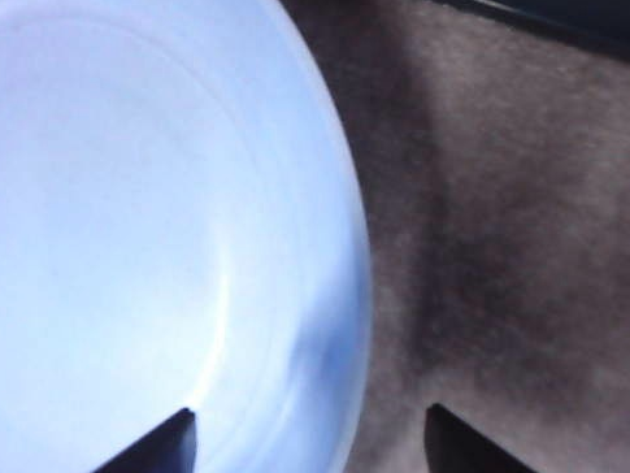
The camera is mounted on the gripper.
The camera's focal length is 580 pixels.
<question>How much approach distance remains between the fingertips and the plate near [77, 234]?</question>
<answer>51 millimetres</answer>
<question>Are you pointing at the plate near [77, 234] closely enough that the miss is under 29 millimetres?</question>
<answer>no</answer>
